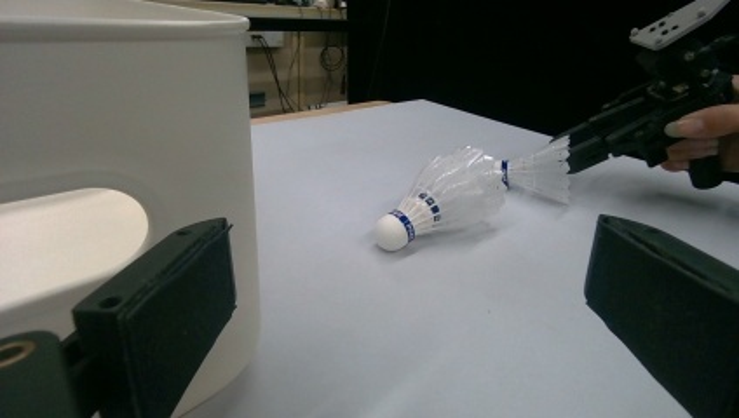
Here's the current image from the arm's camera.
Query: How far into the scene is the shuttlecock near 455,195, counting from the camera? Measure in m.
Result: Roughly 0.284 metres from the viewpoint.
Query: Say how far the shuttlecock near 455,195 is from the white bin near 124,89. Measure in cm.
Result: Around 23.2 centimetres, point to point.
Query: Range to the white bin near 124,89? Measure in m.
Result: Roughly 0.088 metres.
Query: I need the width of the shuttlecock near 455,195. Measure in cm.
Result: Somewhere near 5.1 centimetres.
